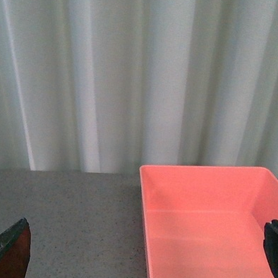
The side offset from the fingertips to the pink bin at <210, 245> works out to 0.15m to the right.
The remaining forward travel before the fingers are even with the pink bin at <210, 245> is 0.28m.
